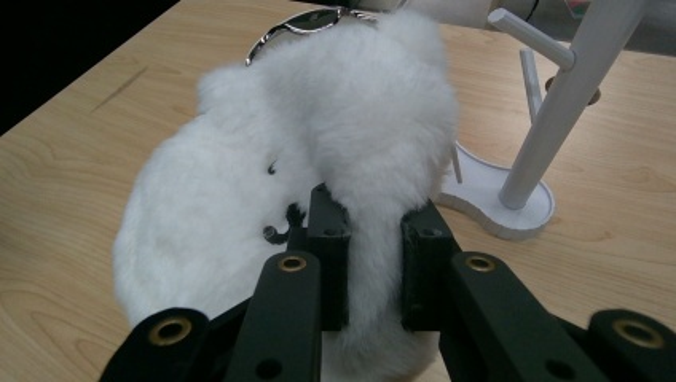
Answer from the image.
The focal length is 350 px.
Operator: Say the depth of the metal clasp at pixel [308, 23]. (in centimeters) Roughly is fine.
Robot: approx. 24 centimetres
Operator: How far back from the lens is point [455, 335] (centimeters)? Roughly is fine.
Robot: approx. 7 centimetres
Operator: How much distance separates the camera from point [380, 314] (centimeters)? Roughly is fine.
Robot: approx. 8 centimetres
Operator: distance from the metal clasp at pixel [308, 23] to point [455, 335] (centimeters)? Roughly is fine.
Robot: approx. 23 centimetres
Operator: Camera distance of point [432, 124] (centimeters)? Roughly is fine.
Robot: approx. 10 centimetres
